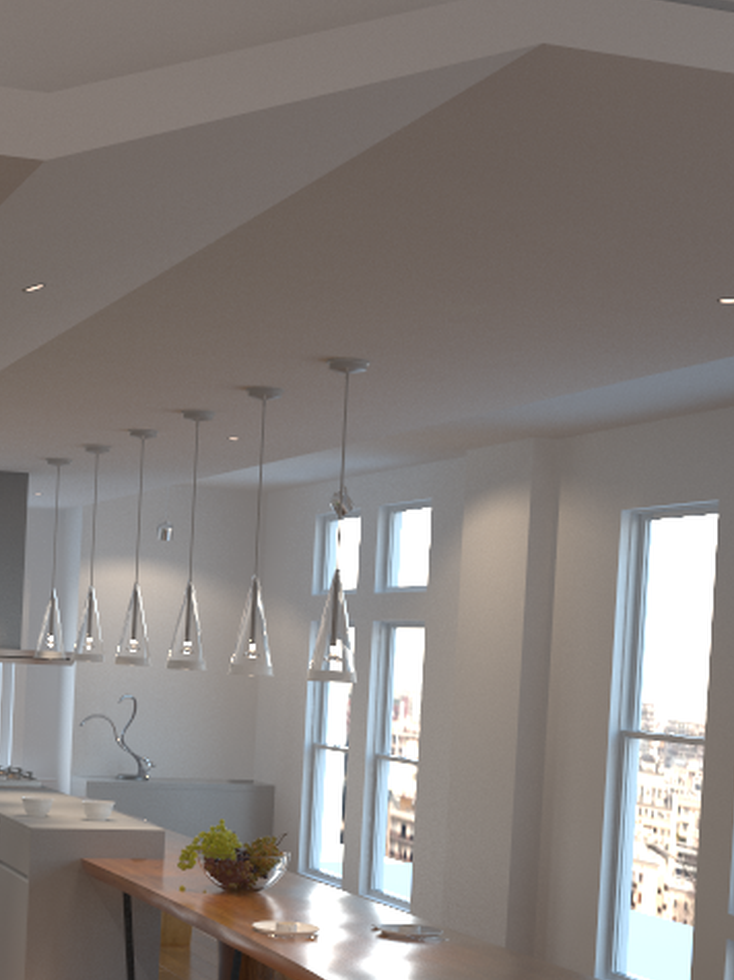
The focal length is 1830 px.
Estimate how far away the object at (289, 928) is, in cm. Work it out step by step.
Endpoints: (251, 927), (317, 930)
True size ≈ 21.7 cm
Size in the image = √((317 − 251)² + (930 − 927)²) = 66 px
Distance from the camera = focal length × true size / size in the image = 1830 × 21.7 / 66 = 601.7 cm
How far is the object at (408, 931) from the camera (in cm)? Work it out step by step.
Endpoints: (376, 929), (441, 933)
True size ≈ 22.0 cm
Size in the image = √((441 − 376)² + (933 − 929)²) = 65 px
Distance from the camera = focal length × true size / size in the image = 1830 × 22.0 / 65 = 619.4 cm
